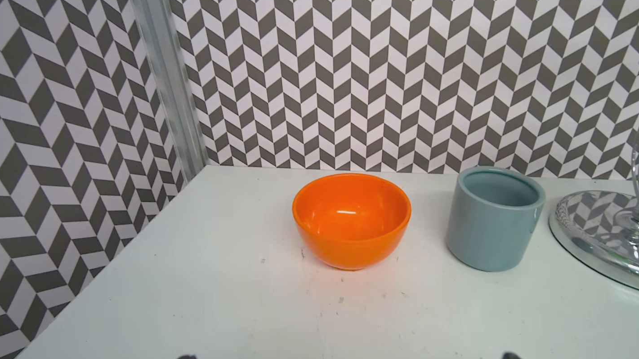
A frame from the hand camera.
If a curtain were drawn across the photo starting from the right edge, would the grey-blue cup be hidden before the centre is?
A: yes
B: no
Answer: A
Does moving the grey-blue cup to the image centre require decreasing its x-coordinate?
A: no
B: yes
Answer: B
